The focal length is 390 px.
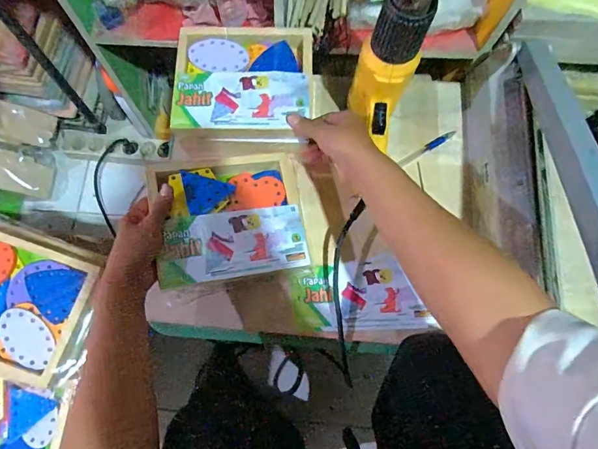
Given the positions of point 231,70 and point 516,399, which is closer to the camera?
point 516,399

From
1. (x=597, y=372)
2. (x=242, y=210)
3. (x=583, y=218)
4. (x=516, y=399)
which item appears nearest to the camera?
(x=597, y=372)

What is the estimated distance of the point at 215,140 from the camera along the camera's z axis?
20.05 inches

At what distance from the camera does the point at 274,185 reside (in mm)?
504

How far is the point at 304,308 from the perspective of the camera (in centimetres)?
52.4

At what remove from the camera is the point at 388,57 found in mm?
440

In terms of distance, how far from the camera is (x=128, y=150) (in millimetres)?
874

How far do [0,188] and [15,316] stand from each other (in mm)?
534

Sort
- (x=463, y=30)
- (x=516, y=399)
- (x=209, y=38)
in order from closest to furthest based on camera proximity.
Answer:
(x=516, y=399)
(x=209, y=38)
(x=463, y=30)

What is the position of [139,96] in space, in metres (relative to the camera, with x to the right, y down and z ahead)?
(-0.325, -0.260, 0.763)

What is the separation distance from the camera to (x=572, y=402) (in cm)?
23.8

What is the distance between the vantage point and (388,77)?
0.464 meters

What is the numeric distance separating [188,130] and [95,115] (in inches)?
21.42

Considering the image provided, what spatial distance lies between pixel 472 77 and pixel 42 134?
2.895ft

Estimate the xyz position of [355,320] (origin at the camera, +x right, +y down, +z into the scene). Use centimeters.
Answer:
(7.4, 12.9, 52.0)

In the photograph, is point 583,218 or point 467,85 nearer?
point 583,218

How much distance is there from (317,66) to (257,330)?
16.88 inches

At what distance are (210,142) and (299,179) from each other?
138mm

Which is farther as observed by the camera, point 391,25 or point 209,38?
point 209,38

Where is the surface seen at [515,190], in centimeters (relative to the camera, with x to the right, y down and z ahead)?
(26.6, -4.2, 49.6)

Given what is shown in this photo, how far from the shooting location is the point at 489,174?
1.747 ft

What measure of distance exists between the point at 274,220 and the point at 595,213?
0.323m

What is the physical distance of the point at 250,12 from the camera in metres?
0.577
